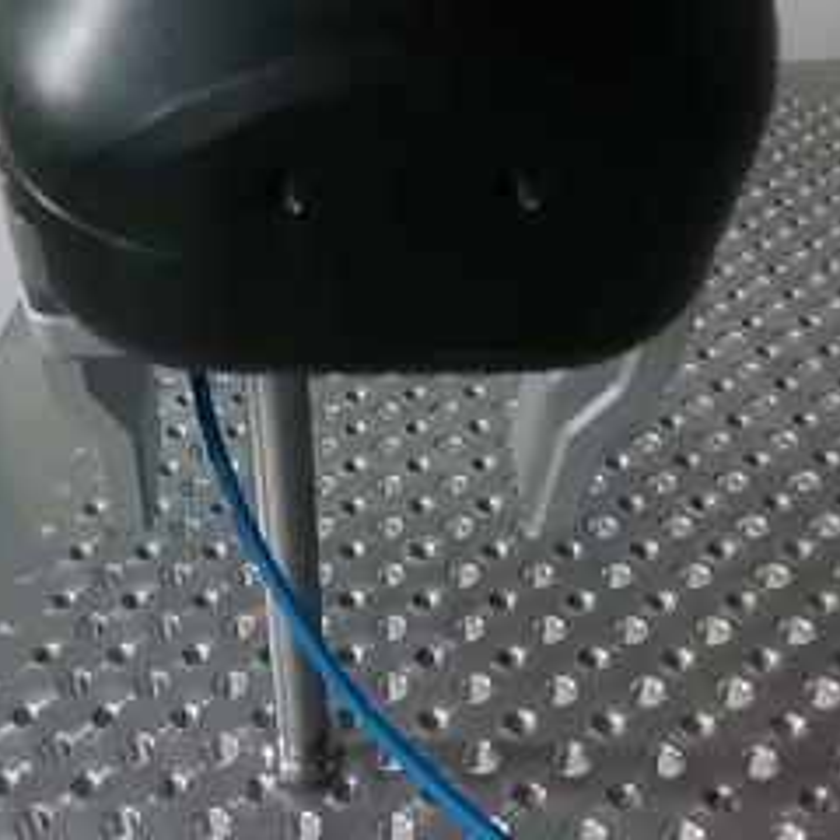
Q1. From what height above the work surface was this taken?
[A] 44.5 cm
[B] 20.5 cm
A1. [B]

